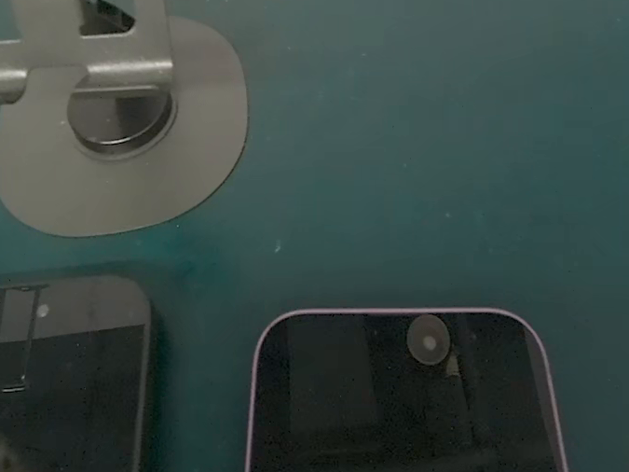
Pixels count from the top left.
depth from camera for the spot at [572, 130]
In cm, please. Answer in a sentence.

From where the picture was taken, the spot at [572, 130] is about 20.5 cm away.

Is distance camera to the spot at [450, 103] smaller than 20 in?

yes

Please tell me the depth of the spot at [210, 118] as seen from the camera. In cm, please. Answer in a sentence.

From the viewpoint of this photo, the spot at [210, 118] is 20.9 cm away.

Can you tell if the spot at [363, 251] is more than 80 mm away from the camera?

yes

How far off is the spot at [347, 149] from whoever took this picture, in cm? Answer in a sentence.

The depth of the spot at [347, 149] is 20.4 cm.

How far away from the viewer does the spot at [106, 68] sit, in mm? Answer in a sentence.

Seen from the camera, the spot at [106, 68] lies at a depth of 157 mm.

